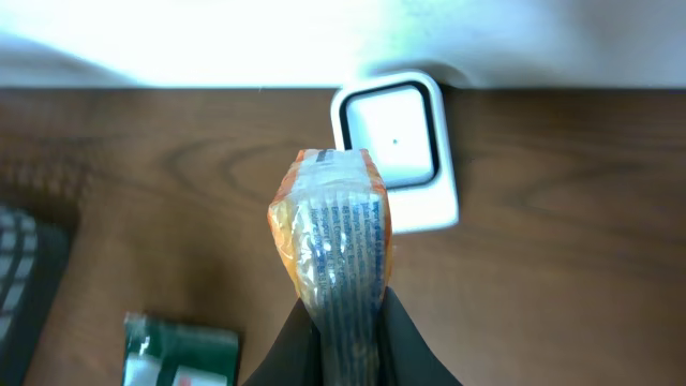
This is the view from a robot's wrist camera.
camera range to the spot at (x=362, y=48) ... 0.312 meters
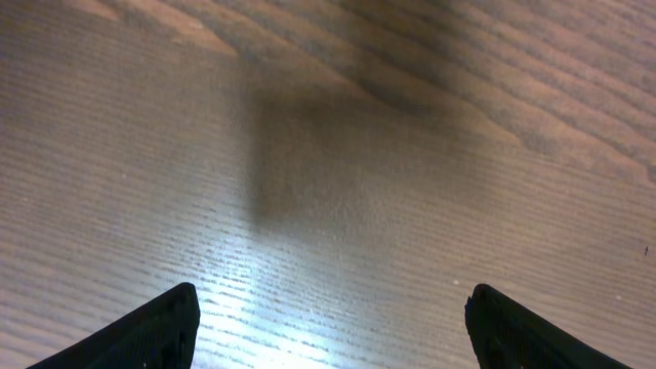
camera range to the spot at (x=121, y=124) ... 0.168 meters
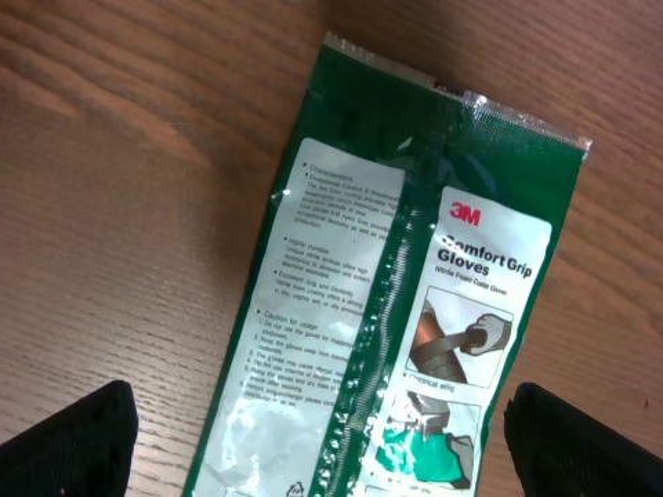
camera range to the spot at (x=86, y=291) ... 0.193 meters
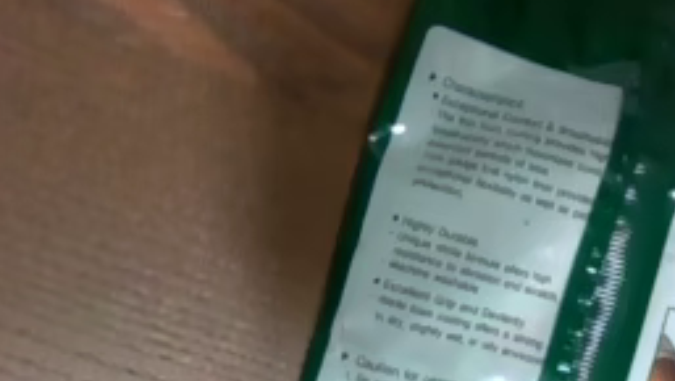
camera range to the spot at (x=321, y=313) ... 0.202 meters
